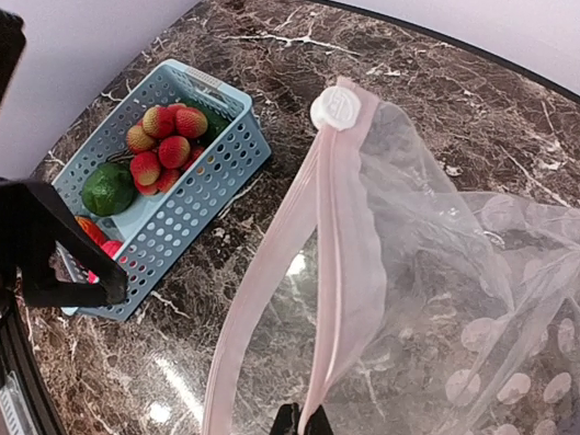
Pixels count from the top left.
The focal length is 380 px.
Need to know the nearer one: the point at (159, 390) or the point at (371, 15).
point at (159, 390)
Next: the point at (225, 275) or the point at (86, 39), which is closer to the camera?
point at (225, 275)
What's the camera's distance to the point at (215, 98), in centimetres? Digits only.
43.8
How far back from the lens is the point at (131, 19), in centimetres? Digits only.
65.8
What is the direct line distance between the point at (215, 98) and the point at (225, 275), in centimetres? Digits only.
21.4
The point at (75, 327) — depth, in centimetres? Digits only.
42.7
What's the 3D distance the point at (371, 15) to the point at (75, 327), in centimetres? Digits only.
60.5
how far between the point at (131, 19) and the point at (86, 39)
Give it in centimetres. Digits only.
10.4
